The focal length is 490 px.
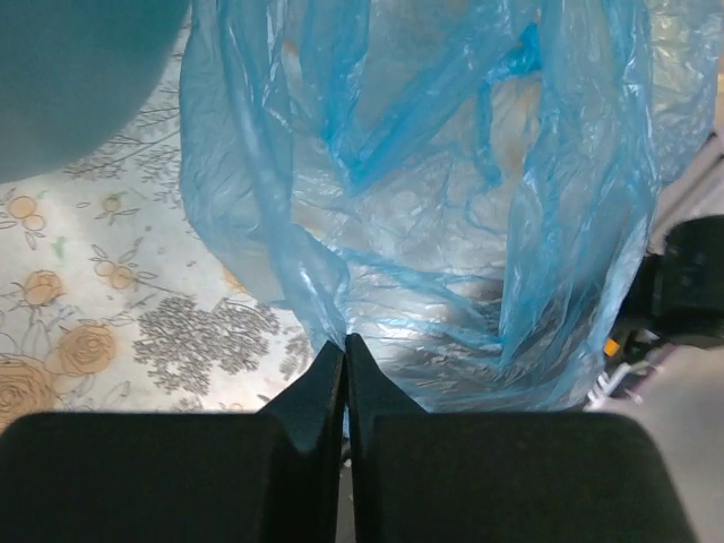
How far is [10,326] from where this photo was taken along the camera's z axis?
24.5cm

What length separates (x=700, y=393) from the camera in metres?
0.52

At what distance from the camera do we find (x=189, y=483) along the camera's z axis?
1.21 inches

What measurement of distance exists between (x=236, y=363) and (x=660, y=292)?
30.3 centimetres

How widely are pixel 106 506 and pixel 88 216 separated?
0.28 metres

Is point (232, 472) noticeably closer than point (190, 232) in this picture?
Yes

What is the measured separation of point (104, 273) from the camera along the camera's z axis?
26.8cm

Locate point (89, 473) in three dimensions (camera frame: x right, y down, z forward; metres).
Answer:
(-0.018, 0.013, 0.031)

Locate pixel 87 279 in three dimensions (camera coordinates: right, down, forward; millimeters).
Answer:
(-151, 5, 263)

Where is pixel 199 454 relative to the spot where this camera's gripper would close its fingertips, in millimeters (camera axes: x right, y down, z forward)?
(-6, -8, -117)

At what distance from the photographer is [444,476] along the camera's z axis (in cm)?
3.1

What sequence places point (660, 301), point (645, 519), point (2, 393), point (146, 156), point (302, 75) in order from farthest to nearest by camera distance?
point (660, 301)
point (146, 156)
point (2, 393)
point (302, 75)
point (645, 519)

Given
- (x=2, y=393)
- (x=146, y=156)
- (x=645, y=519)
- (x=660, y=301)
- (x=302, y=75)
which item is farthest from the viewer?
(x=660, y=301)

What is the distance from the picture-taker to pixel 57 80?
0.27m

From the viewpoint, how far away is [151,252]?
280 millimetres

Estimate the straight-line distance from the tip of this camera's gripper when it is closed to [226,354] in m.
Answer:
0.17

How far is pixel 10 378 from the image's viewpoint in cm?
24.2

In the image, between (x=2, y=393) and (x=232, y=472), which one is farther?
(x=2, y=393)

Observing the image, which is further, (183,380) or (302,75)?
(183,380)

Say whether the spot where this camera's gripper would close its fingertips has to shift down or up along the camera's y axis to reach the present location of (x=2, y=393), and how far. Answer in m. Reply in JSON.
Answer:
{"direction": "down", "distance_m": 0.041}

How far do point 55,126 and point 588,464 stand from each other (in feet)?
1.02

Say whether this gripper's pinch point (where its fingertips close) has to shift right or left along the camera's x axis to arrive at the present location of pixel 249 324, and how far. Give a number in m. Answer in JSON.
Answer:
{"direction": "left", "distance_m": 0.066}

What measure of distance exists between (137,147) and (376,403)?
0.837 feet

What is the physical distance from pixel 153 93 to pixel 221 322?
0.14 m

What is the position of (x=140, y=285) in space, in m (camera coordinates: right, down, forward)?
(-0.127, 0.008, 0.276)

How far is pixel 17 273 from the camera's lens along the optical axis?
0.25 metres

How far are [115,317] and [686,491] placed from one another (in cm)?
55.2
